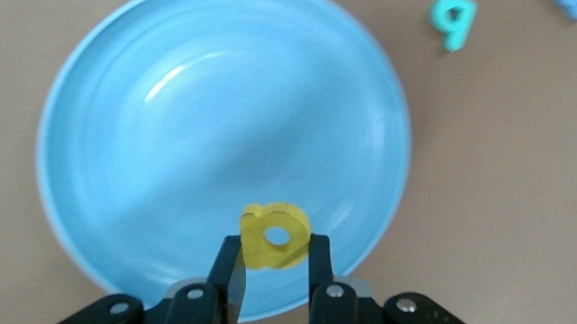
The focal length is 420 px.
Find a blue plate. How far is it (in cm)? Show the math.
Position in the image: (227, 92)
Opposite edges: (37, 163), (404, 104)
Span in pixels = √((404 - 37)² + (163 - 104)²) = 372 px
Real span ≈ 19.3 cm
Depth = focal length · real span / span in pixels = 420 · 19.3 / 372 = 21.8 cm
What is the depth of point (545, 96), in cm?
28.7
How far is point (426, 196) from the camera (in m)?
0.282
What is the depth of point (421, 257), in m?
0.289
